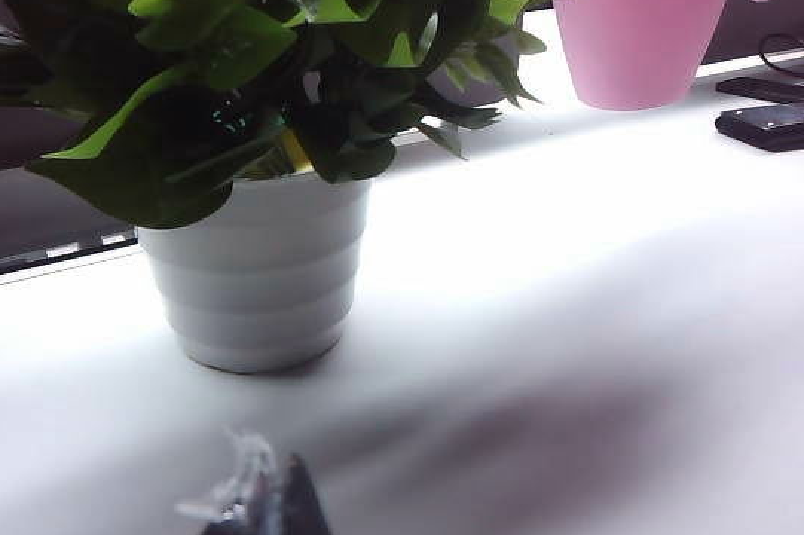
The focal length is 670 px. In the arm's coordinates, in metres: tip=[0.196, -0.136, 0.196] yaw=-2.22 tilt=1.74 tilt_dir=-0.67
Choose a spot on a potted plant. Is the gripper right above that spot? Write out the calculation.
Potted plant: at (245, 133)
Spot straight below the gripper: below the picture
Gap right in the picture ~ -0.032 m
Gap up in the picture ~ 0.201 m
Picture right, in the arm's axes = (cos(yaw), sin(yaw)) = (cos(-2.22), sin(-2.22)) = (-0.605, -0.797)
Picture up, in the arm's axes = (-sin(yaw), cos(yaw)) = (0.797, -0.605)
Move = gap right * picture right + gap up * picture up = -0.032 * (-0.605, -0.797) + 0.201 * (0.797, -0.605) = (0.180, -0.096) m
New position = tip + move = (0.196, -0.136) + (0.180, -0.096) = (0.376, -0.232) m
Distance to move = sqrt(0.180**2 + (-0.096)**2) = 0.204 m
Lined up (within 0.02 m)? 0.204 >= 0.02, so no
